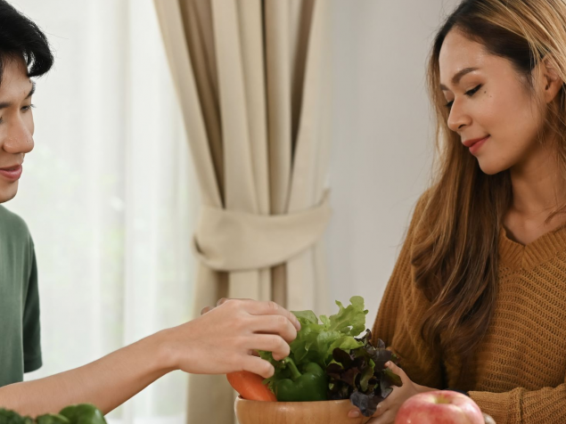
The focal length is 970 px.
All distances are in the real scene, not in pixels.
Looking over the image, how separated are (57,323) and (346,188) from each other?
99cm

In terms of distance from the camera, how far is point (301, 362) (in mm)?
1401

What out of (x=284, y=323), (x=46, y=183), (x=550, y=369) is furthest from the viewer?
(x=46, y=183)

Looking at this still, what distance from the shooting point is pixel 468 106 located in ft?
5.94

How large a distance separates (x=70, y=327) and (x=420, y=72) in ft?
4.42

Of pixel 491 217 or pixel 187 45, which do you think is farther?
pixel 187 45

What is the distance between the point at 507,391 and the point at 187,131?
140cm

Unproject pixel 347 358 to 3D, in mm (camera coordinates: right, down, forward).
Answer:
(89, 205, 1375)

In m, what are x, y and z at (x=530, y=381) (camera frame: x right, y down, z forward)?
(0.42, 0.29, 1.72)

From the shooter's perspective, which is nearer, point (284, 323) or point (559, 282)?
point (284, 323)

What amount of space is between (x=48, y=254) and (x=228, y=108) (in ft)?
2.23

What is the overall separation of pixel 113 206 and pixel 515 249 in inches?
54.5

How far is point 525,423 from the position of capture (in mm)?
1542

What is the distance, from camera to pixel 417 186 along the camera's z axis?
3.14 meters

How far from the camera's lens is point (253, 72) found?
286cm

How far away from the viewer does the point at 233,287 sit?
9.32ft

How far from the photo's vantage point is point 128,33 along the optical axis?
2.81 meters

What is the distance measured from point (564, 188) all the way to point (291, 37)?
4.25 feet

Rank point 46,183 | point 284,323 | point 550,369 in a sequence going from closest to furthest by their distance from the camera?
point 284,323 → point 550,369 → point 46,183

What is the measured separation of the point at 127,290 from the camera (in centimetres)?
282

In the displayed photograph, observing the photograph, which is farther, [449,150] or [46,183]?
[46,183]

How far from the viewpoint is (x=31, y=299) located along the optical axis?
2.03m

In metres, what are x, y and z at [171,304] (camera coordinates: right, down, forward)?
(-0.34, 0.28, 2.90)
